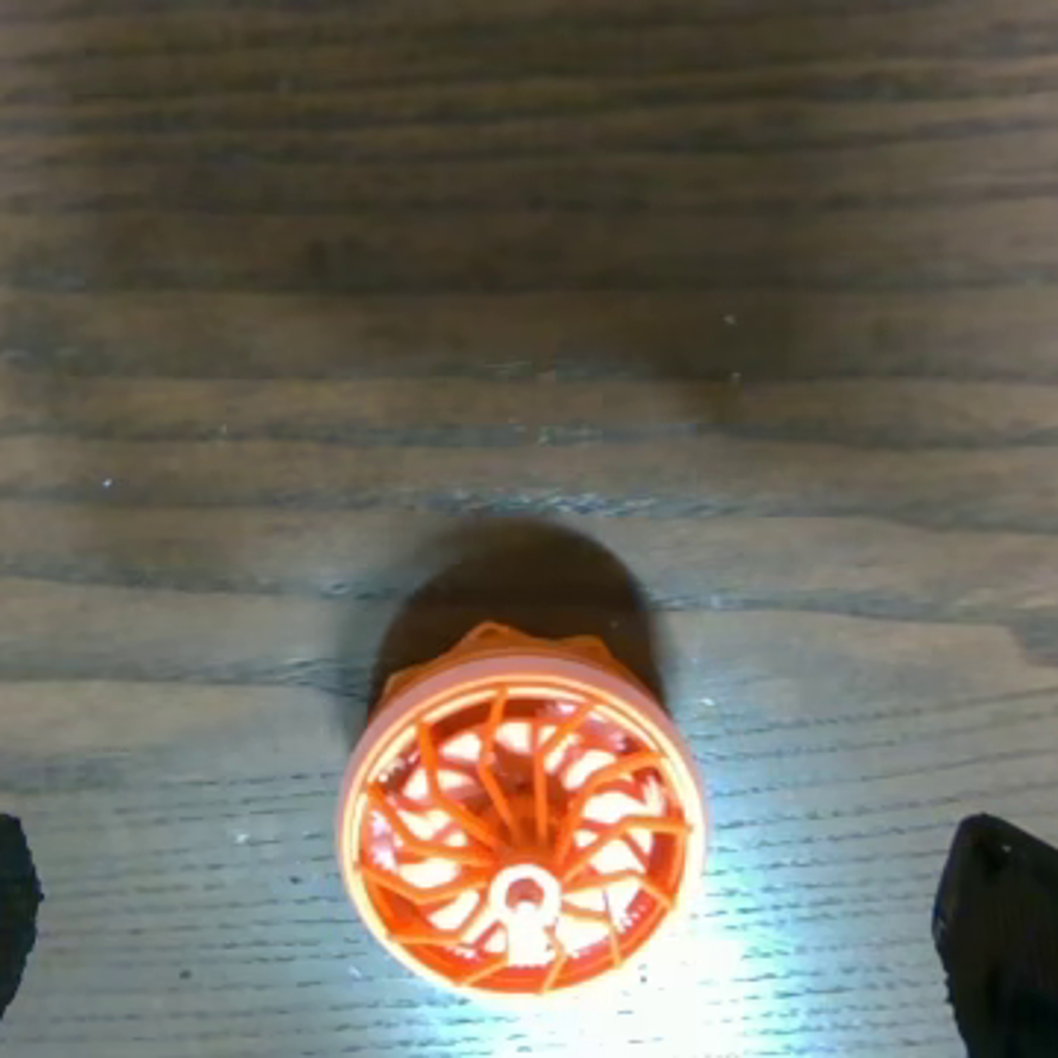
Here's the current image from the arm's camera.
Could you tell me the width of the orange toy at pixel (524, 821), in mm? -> ~50 mm
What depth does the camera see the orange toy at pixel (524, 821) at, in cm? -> ~12.6 cm
